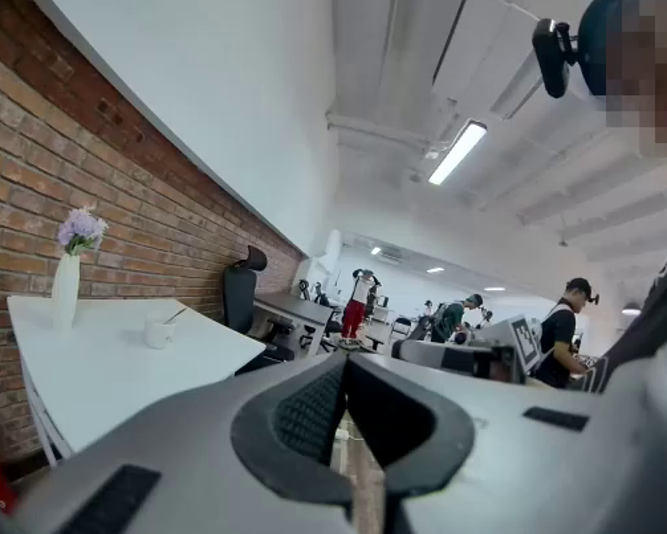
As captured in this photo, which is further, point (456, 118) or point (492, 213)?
point (492, 213)

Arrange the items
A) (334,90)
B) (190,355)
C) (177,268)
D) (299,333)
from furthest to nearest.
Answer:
1. (299,333)
2. (334,90)
3. (177,268)
4. (190,355)

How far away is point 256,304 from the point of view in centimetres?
192.8

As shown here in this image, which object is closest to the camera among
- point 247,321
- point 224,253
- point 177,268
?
point 177,268

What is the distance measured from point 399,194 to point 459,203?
1277 millimetres

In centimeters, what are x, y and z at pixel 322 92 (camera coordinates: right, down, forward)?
(-12.6, -167.5, 153.3)

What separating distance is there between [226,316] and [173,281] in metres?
0.46

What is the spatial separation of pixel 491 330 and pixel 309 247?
316.2 centimetres

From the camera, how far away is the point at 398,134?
1879 millimetres

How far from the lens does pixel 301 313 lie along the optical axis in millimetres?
2096

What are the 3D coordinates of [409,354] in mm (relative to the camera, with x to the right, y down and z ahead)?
(69, 82, 171)

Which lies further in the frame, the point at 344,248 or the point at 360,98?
the point at 344,248

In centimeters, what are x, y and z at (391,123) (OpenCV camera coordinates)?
(72.4, -182.0, 212.6)

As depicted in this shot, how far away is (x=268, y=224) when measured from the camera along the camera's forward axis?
68.03 inches

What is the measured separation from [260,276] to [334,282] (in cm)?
318.5

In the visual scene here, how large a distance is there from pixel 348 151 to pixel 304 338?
3273 millimetres

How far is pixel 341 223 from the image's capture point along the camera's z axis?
3.69m

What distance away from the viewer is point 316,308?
272.6 centimetres

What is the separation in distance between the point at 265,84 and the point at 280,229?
124.3cm

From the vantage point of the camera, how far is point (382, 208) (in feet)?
11.85

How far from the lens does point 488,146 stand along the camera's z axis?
1.94 m

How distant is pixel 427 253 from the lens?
11.791ft

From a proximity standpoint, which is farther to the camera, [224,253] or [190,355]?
[224,253]
